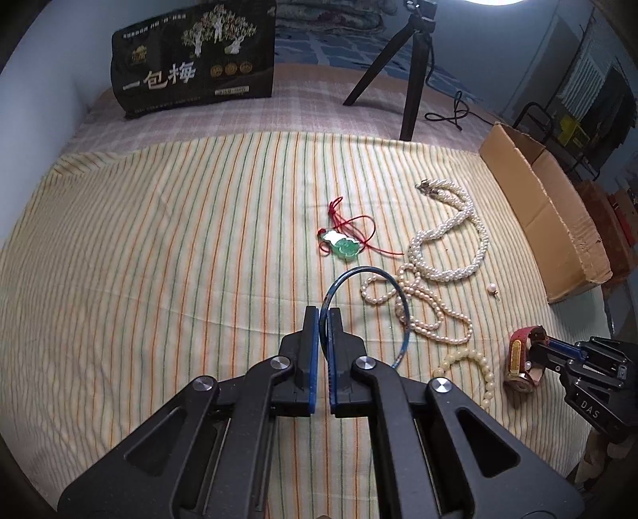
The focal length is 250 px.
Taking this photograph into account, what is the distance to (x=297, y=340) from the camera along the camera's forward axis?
0.303 feet

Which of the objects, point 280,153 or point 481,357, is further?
point 280,153

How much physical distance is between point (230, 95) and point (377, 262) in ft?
0.95

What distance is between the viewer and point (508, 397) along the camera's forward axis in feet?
0.45

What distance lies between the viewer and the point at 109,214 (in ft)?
0.53

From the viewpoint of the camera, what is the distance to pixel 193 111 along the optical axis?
25.4cm

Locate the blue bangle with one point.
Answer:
(369, 304)

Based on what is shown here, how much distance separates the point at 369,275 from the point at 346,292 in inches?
0.89

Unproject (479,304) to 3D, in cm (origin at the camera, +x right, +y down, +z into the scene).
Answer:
(13.7, 4.4, 17.6)

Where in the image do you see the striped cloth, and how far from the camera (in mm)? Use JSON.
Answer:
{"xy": [160, 260], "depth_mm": 153}

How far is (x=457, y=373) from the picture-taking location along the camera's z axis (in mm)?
145

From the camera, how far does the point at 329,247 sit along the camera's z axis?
0.18 meters

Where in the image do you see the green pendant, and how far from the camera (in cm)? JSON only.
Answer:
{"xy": [345, 246], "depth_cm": 18.3}

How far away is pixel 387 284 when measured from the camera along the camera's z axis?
17.2 cm

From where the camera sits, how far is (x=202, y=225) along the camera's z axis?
0.569ft

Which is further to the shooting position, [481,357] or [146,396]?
[481,357]

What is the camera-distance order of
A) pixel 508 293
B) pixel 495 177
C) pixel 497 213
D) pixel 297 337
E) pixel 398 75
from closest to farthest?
pixel 297 337
pixel 508 293
pixel 497 213
pixel 495 177
pixel 398 75

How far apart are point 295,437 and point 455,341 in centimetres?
13.1

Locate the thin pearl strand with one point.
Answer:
(423, 311)

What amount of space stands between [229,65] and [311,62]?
0.914ft

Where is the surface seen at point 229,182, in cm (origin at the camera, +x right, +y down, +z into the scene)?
(-7.8, -6.1, 19.7)
